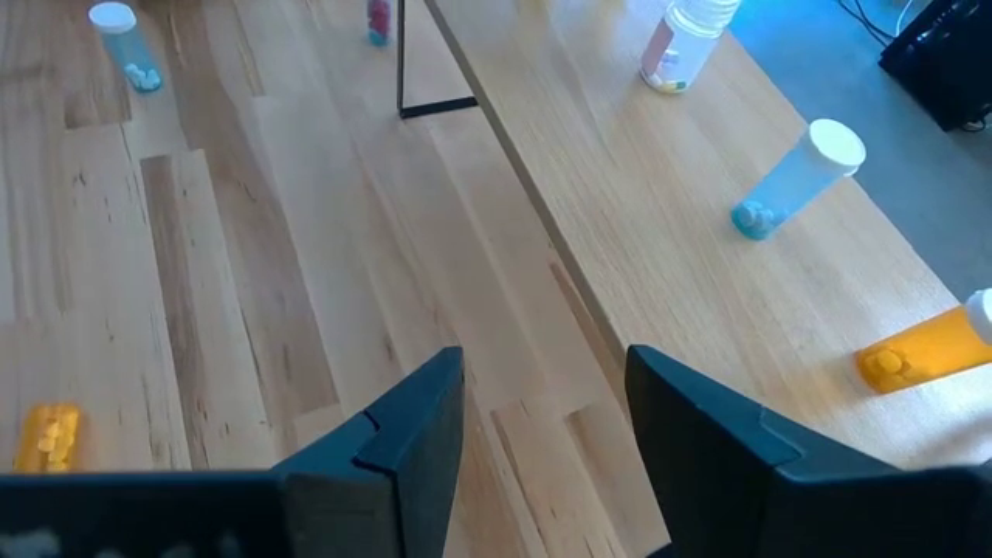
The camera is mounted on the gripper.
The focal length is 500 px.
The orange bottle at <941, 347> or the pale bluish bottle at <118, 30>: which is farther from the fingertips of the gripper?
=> the pale bluish bottle
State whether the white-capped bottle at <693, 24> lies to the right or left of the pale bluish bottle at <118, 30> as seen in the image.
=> right
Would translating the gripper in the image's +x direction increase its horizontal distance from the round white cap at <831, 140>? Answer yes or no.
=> no
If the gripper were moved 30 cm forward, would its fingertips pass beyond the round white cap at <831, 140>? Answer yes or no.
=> yes
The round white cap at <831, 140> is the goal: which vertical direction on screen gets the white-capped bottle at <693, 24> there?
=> down
